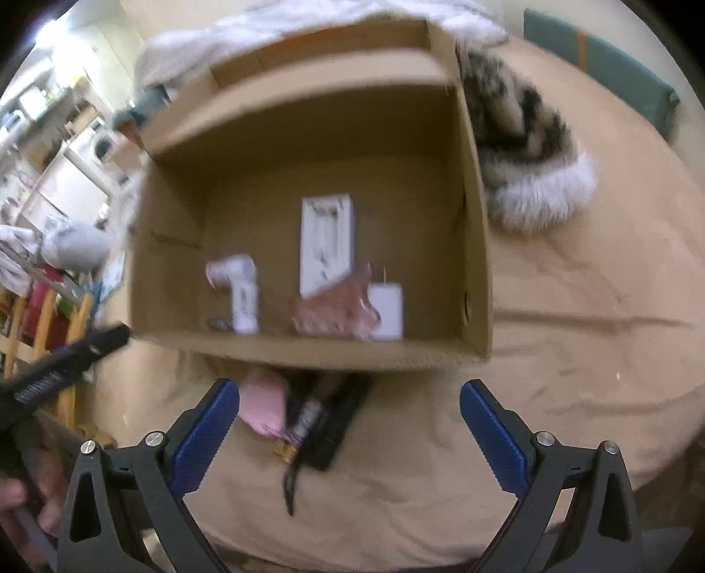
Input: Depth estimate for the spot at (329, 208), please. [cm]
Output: 22.8 cm
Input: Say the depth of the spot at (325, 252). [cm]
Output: 22.9 cm
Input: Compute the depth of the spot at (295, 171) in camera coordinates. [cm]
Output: 25.2 cm
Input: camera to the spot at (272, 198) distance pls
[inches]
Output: 10.2 in
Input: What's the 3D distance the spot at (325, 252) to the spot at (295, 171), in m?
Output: 0.102 m
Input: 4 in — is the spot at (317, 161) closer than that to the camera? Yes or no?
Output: no
